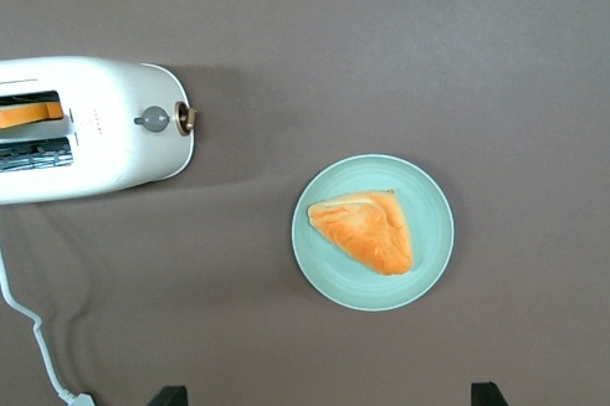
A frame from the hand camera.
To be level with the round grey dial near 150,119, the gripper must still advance 12.0 inches.
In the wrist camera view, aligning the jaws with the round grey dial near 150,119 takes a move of 7.5 inches left and 4.1 inches up.
